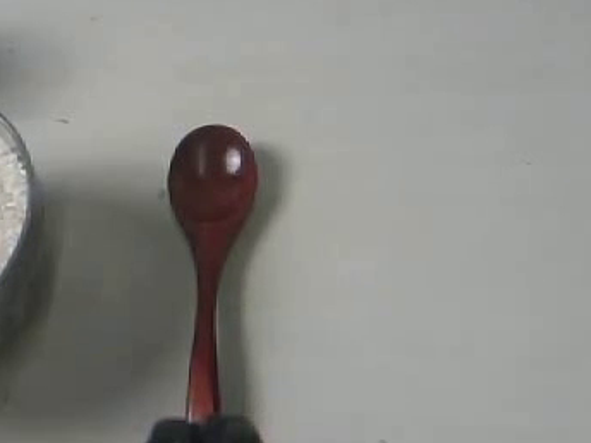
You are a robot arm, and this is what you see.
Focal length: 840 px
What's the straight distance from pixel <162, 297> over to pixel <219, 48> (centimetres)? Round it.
15

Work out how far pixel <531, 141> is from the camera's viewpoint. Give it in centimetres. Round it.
39

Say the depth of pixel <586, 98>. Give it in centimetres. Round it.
40

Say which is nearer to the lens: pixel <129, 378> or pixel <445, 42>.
pixel <129, 378>

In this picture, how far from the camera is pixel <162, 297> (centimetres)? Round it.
35

